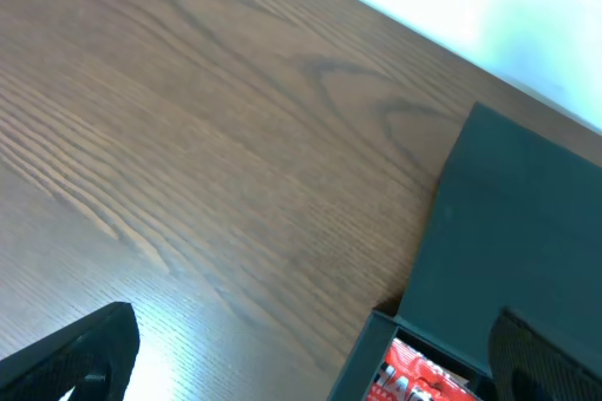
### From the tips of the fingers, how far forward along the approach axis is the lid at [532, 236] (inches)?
9.4

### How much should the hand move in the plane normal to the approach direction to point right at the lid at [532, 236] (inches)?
right: 8.4, down: 5.1

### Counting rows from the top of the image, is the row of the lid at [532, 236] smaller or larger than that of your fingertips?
smaller

